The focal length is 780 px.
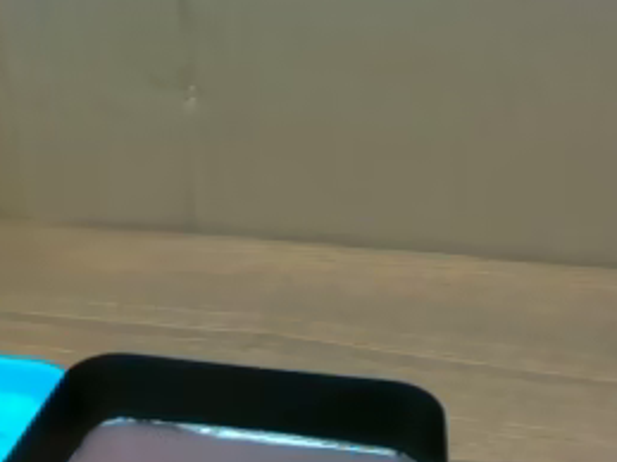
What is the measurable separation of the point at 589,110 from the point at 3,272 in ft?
1.463

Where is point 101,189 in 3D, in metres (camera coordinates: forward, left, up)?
(0.648, 0.177, 0.035)

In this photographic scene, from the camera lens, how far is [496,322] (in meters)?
0.530

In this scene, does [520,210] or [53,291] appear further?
[520,210]

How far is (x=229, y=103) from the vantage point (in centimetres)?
60.2

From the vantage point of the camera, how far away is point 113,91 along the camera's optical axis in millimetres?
608

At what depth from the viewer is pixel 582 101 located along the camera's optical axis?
0.565 m

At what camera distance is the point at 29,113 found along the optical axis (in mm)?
625

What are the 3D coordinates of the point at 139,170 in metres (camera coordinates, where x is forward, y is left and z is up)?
(0.636, 0.141, 0.050)

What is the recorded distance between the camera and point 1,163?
2.133 feet

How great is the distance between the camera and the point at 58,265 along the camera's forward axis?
58.7 centimetres

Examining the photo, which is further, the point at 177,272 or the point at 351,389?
the point at 177,272

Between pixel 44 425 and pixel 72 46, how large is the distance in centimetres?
34.3

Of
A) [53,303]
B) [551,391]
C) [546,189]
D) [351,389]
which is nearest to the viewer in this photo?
[351,389]

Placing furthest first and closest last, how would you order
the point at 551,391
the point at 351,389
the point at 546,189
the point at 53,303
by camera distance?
the point at 546,189
the point at 53,303
the point at 551,391
the point at 351,389

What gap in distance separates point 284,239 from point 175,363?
26.4cm

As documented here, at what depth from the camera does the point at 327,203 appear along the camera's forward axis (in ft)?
2.058

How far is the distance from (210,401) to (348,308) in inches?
6.51

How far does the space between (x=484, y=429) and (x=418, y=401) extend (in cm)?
6.3

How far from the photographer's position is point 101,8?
0.580m

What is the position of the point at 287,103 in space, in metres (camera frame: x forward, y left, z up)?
(0.596, 0.018, 0.097)

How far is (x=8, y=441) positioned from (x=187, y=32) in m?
0.330

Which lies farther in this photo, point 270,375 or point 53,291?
point 53,291
